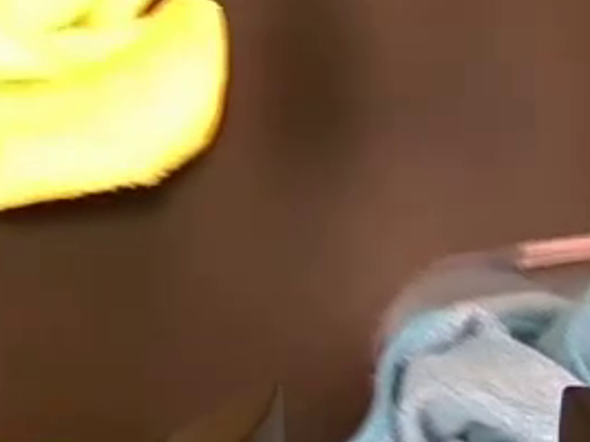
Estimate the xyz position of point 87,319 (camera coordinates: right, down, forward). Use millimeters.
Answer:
(-86, 42, 304)

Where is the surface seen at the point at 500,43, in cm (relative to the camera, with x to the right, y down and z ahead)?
(9.4, -8.0, 32.6)

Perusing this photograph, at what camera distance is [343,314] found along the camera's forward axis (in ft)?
0.99

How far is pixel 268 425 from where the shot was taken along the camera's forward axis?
0.289 ft

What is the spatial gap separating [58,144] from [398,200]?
0.14m

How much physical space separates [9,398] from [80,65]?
0.14 metres

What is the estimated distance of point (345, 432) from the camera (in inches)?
11.40

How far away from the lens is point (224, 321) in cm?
30.2

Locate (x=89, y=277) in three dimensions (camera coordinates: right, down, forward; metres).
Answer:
(-0.085, 0.024, 0.308)

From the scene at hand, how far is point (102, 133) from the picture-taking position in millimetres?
298

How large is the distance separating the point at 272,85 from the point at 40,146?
0.10 m

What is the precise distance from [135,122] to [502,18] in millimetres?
170

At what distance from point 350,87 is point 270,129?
40 mm

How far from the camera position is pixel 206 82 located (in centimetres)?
31.3

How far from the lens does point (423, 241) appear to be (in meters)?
0.31

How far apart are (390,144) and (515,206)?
62 mm

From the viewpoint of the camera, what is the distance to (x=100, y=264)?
12.19 inches

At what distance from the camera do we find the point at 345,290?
0.30 m
